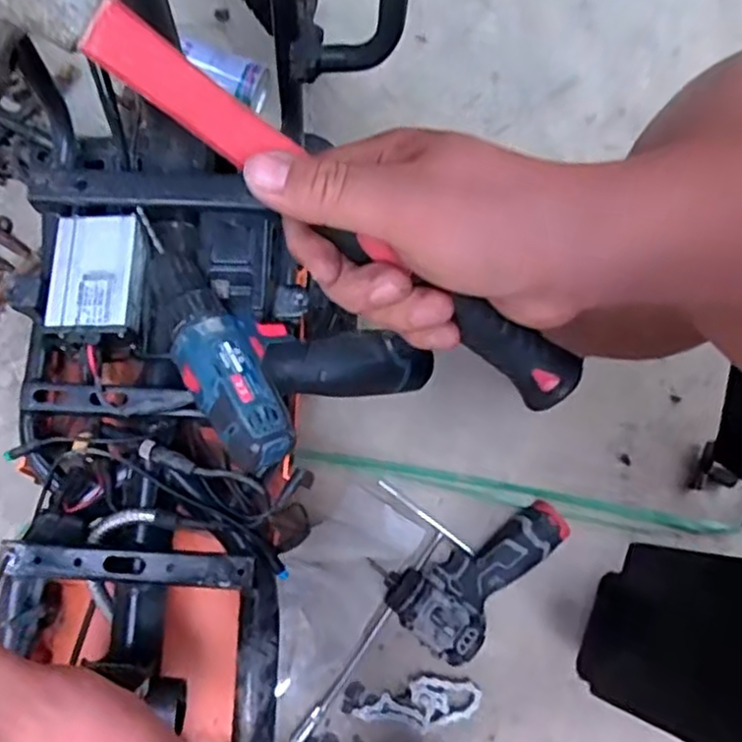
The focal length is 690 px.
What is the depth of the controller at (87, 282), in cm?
56.0
